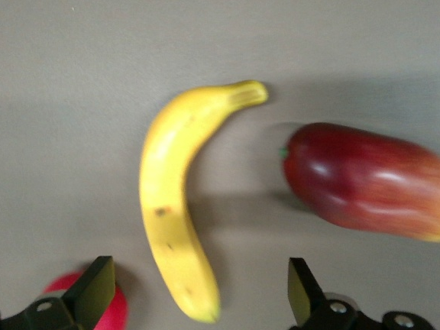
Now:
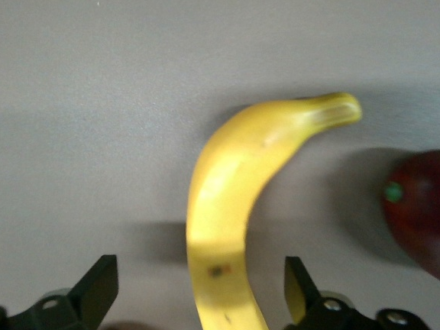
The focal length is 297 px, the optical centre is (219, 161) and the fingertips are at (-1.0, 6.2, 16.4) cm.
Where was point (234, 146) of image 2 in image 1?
[171, 119]
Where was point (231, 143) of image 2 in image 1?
[170, 117]
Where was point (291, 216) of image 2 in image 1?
[223, 174]
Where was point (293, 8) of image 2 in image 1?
[221, 13]
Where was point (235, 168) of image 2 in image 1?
[173, 136]
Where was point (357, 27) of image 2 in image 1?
[268, 28]
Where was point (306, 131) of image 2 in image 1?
[225, 109]
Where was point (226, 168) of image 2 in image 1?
[166, 136]
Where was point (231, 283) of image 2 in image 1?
[172, 221]
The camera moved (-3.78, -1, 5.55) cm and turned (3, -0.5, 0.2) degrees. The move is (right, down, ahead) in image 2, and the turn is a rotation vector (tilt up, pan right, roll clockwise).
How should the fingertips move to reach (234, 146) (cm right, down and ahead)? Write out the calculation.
Same point in image 1: (171, 119)
Lens distortion: small
With the camera's turn undone = (171, 119) rotated by (-3, 0.5, -0.2) degrees = (174, 135)
Shift in x = 174 - 234 = -60 px
Pixels from centre = 174 - 219 = -45 px
Depth = (focal length · move right - pixels from centre · move ahead) / shift = (297 · (-3.78) - (-45) · 5.55) / (-60) = (-1122.66 - (-249.75)) / (-60) = -872.91 / (-60) = 14.5 cm
Right of the camera = (x - centre x) · depth / focal length = (234 - 219) · 14.5 / 297 = 0.7 cm
Down from the camera = (y - centre y) · depth / focal length = (146 - 161) · 14.5 / 297 = -0.7 cm
From the fingertips = (right, down, depth) - fingertips = (0.7, -0.7, 14.5) - (-1.0, 6.2, 16.4) = (1.7, -6.9, -1.9) cm
Would closing now pinch that exact spot? no
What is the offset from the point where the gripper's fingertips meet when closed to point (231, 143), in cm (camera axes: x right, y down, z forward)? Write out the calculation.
Same point in image 1: (170, 117)
Lens distortion: small
With the camera's turn undone = (170, 117) rotated by (-3, 0.5, -0.2) degrees = (173, 133)
Shift in x = 173 - 231 = -58 px
Pixels from centre = 173 - 219 = -46 px
Depth = (focal length · move right - pixels from centre · move ahead) / shift = (297 · (-3.78) - (-46) · 5.55) / (-58) = (-1122.66 - (-255.3)) / (-58) = -867.36 / (-58) = 15.0 cm
Right of the camera = (x - centre x) · depth / focal length = (231 - 219) · 15.0 / 297 = 0.6 cm
Down from the camera = (y - centre y) · depth / focal length = (143 - 161) · 15.0 / 297 = -0.9 cm
From the fingertips = (right, down, depth) - fingertips = (0.6, -0.9, 15.0) - (-1.0, 6.2, 16.4) = (1.6, -7.1, -1.4) cm
Would closing now pinch that exact spot? no
